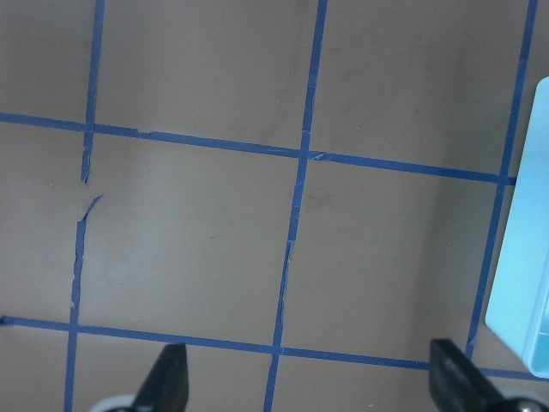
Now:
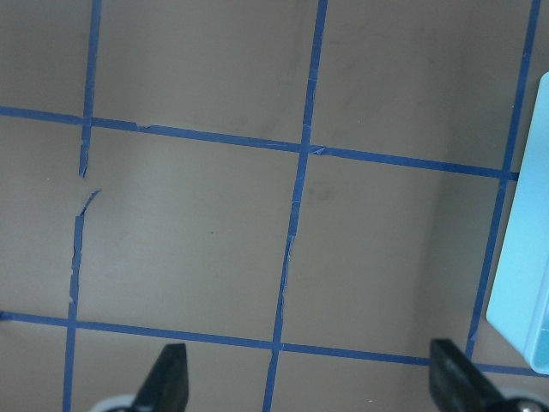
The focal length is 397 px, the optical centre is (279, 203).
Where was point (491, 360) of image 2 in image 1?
[490, 364]
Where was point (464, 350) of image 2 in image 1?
[464, 351]
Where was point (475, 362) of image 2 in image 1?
[475, 364]
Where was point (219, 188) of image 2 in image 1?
[219, 193]
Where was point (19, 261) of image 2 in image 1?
[21, 266]
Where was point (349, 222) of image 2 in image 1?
[348, 227]
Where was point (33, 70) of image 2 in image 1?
[36, 78]
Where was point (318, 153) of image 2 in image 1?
[318, 158]
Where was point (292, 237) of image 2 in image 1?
[291, 242]
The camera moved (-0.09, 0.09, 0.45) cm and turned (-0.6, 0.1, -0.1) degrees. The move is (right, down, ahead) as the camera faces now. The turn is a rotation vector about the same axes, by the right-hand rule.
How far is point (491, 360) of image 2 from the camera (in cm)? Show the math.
Same point in image 1: (490, 364)
Lens distortion: small
Corrected for the turn = (490, 364) rotated by (0.6, -0.1, 0.1) degrees = (488, 359)
Shift in x = 488 - 491 = -3 px, too small to triangulate
Depth: about 49.3 cm
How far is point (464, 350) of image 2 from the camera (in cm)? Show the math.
Same point in image 1: (464, 351)
Lens distortion: small
Corrected for the turn = (464, 351) rotated by (0.6, -0.1, 0.1) degrees = (462, 346)
Shift in y = 346 - 350 = -4 px, too small to triangulate
Depth: about 49.1 cm
